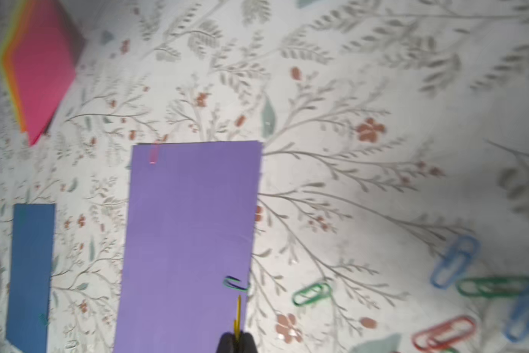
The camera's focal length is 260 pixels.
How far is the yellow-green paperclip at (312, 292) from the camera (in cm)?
16.5
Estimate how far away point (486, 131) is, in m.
0.122
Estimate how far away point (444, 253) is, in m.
0.128
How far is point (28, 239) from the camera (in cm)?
39.6
